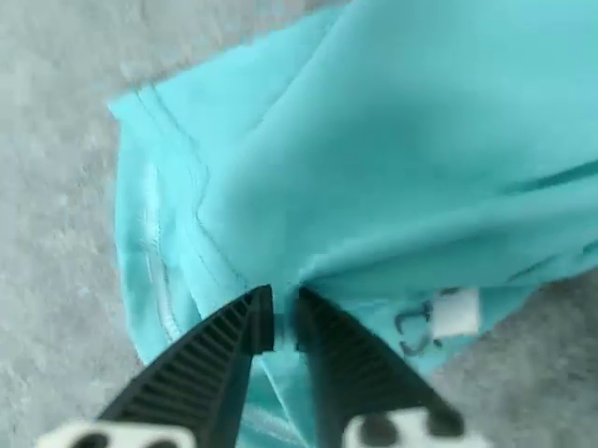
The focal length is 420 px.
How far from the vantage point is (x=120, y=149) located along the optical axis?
0.575 ft

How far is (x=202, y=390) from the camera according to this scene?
3.45 inches

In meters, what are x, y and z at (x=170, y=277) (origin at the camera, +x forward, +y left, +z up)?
(0.164, 0.049, -0.021)

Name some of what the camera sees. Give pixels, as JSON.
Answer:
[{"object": "teal shirt", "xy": [392, 159]}]

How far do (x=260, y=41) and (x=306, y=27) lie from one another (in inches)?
0.70

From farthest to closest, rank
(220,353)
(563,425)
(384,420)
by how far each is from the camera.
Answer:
(563,425) > (220,353) > (384,420)

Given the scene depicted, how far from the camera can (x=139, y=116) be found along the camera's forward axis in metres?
0.169

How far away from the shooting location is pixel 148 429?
7.4 centimetres

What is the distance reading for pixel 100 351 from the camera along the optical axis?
187 millimetres

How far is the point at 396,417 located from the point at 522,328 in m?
0.083

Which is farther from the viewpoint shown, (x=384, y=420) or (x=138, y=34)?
(x=138, y=34)

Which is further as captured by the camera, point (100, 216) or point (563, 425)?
point (100, 216)

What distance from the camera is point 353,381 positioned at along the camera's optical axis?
0.090 meters

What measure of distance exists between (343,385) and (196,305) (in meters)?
0.083

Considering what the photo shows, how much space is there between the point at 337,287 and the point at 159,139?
0.289 feet

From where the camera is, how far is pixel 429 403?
0.082m

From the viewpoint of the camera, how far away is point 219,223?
5.90 inches

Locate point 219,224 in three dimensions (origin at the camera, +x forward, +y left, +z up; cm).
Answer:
(15.0, 2.8, 0.0)
